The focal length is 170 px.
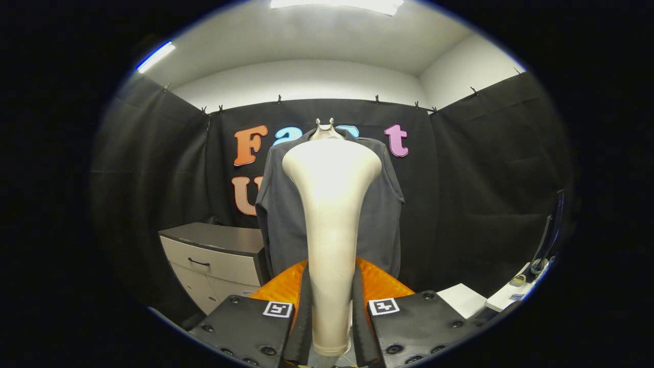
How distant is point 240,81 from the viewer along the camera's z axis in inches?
49.97

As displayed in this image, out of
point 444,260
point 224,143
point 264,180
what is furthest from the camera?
point 224,143

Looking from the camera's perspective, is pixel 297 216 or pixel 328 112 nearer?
pixel 297 216

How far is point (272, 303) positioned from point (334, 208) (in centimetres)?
8.3

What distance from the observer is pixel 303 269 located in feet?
0.379

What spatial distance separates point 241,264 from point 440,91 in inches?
104.21

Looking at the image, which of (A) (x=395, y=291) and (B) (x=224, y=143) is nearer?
(A) (x=395, y=291)

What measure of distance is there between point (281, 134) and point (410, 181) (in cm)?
108.2

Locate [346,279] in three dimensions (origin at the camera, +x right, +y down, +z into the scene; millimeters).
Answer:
(11, 72, 102)

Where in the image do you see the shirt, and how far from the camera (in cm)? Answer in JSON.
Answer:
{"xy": [278, 209], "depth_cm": 51.1}

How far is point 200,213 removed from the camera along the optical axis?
1.028 meters

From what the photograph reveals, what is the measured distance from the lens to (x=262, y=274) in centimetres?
48.0

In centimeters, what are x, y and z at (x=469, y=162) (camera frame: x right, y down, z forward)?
(101.8, -23.6, 90.4)

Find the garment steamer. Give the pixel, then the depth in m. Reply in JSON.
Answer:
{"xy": [331, 204], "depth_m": 0.120}

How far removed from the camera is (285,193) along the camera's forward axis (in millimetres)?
521

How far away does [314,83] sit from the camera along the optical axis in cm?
137.7

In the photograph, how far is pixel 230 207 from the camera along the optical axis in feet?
3.953

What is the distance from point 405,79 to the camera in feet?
5.296

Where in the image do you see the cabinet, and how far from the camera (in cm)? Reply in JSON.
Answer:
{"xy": [214, 255], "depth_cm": 45.9}

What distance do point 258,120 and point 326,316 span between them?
1.474m
